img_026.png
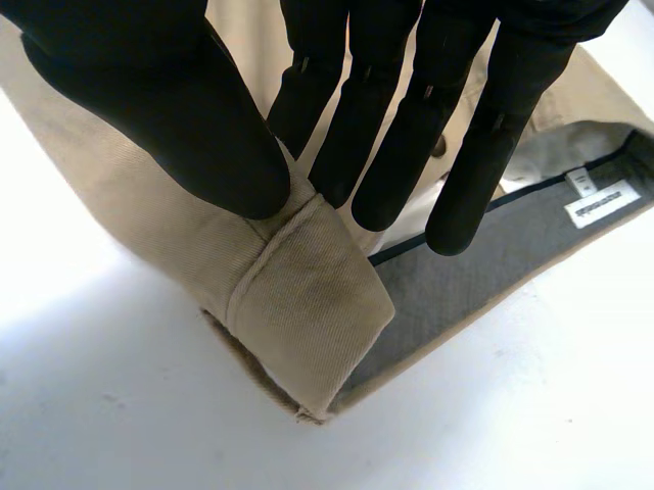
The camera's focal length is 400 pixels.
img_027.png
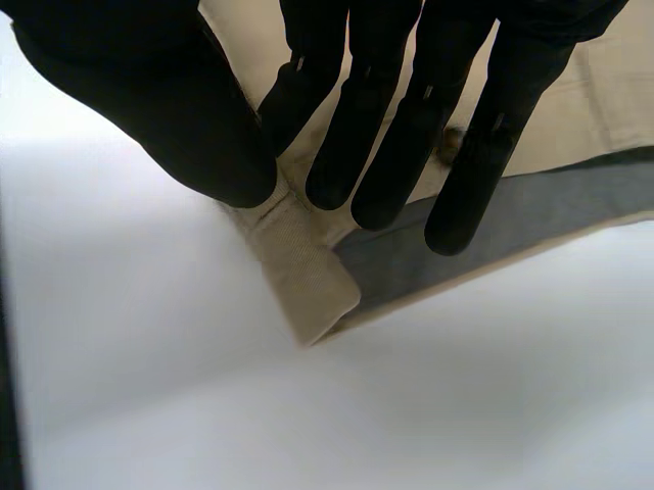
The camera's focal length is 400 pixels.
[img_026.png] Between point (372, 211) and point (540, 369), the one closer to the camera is point (372, 211).
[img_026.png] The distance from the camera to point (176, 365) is 139 mm.
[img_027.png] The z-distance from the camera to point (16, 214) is 203 mm.
